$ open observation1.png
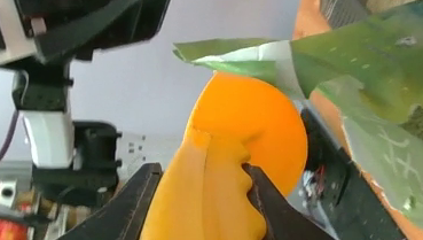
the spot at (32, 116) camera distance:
22.8 inches.
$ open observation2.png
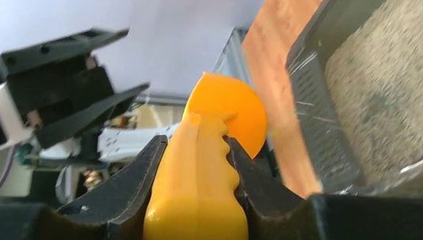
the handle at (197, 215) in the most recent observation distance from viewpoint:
2.9 inches.
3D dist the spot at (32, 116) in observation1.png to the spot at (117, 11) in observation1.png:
10.5 inches.
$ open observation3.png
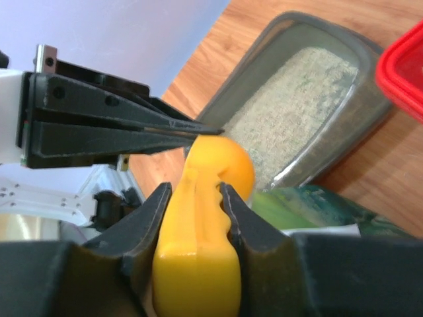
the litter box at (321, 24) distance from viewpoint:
16.5 inches.
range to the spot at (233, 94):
22.8 inches.
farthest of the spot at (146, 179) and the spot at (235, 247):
The spot at (146, 179).
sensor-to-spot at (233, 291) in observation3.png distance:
3.0 inches.
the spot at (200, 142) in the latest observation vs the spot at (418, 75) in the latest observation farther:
The spot at (418, 75) in the latest observation.
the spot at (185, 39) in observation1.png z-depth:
40.4 inches.
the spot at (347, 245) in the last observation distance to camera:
1.4 inches.
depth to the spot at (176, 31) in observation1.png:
39.9 inches.
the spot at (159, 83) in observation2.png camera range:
39.4 inches.
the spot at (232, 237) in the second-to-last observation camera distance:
2.9 inches.
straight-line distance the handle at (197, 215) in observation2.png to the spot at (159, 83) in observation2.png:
37.3 inches.
